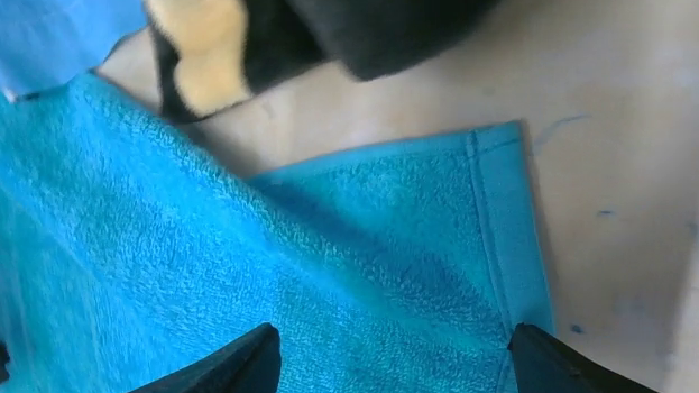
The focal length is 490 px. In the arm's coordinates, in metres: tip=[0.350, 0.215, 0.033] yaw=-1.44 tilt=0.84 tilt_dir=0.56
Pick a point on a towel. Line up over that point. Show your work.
Towel: at (120, 255)
Going straight down, the gripper lands at: (422, 322)
Offset right in the image ≈ -0.147 m
Offset up in the image ≈ 0.016 m
Image right, in the arm's axes = (cos(yaw), sin(yaw)) = (cos(-1.44), sin(-1.44)) = (0.130, -0.991)
Image up, in the arm's axes = (-sin(yaw), cos(yaw)) = (0.991, 0.130)
Move = offset right × image right + offset up × image up = -0.147 × (0.130, -0.991) + 0.016 × (0.991, 0.130) = (-0.003, 0.148) m
New position = tip + move = (0.350, 0.215) + (-0.003, 0.148) = (0.347, 0.363) m
Distance to move = √((-0.003)² + 0.148²) = 0.148 m
Lined up already (within 0.02 m)? 0.148 ≥ 0.02, so no
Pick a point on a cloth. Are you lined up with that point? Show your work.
Cloth: at (236, 42)
Going straight down, the gripper lands at: (422, 322)
Offset right in the image ≈ -0.062 m
Offset up in the image ≈ 0.094 m
Image right, in the arm's axes = (cos(yaw), sin(yaw)) = (cos(-1.44), sin(-1.44)) = (0.130, -0.991)
Image up, in the arm's axes = (-sin(yaw), cos(yaw)) = (0.991, 0.130)
Move = offset right × image right + offset up × image up = -0.062 × (0.130, -0.991) + 0.094 × (0.991, 0.130) = (0.085, 0.074) m
New position = tip + move = (0.350, 0.215) + (0.085, 0.074) = (0.435, 0.289) m
Distance to move = √(0.085² + 0.074²) = 0.113 m
Lined up (within 0.02 m)? 0.113 ≥ 0.02, so no
